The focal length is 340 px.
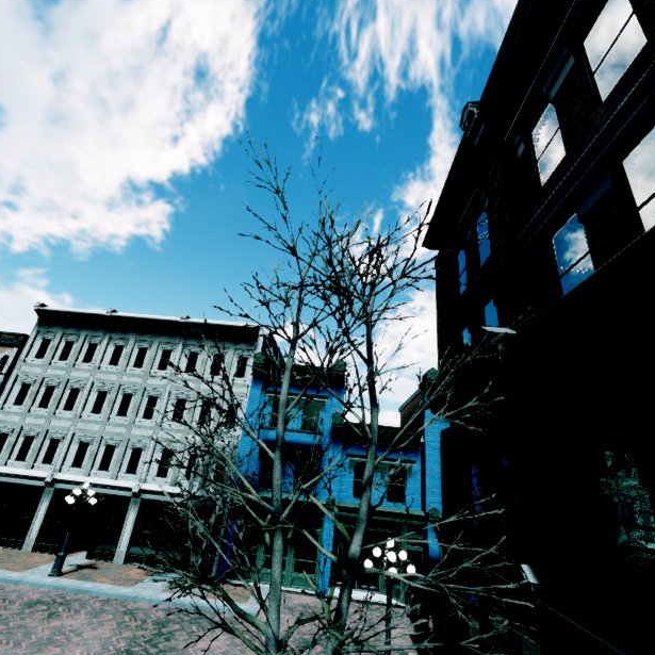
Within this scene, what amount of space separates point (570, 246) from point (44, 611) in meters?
19.3

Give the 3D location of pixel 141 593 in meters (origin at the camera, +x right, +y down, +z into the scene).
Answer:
(-7.66, 10.94, 14.07)

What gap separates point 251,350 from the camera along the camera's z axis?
71.8ft

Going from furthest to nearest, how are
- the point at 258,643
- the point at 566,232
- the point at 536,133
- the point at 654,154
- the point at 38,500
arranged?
the point at 38,500
the point at 258,643
the point at 536,133
the point at 566,232
the point at 654,154

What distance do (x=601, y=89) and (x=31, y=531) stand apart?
27996 millimetres

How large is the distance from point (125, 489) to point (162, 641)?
31.6ft

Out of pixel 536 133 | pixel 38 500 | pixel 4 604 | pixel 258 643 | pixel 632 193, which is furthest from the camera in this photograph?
pixel 38 500

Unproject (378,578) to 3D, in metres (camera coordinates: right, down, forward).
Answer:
(2.58, 12.74, 17.37)

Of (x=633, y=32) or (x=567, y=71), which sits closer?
(x=633, y=32)

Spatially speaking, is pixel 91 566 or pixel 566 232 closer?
pixel 566 232

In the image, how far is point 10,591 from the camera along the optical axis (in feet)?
43.6

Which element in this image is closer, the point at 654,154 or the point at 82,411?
the point at 654,154

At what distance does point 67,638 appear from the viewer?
10.5 meters

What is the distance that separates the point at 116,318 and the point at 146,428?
25.1 ft

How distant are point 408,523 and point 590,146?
1764 cm

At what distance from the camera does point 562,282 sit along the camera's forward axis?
630 centimetres

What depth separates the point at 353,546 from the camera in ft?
18.2

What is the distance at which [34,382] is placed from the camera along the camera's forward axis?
21.3 meters

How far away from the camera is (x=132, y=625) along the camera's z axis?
11744 millimetres

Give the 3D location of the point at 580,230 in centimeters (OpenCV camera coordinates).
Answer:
(439, -168, 591)

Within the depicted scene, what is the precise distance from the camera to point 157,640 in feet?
36.0

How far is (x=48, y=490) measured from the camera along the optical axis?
18.8 meters

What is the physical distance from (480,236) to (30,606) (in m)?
20.0
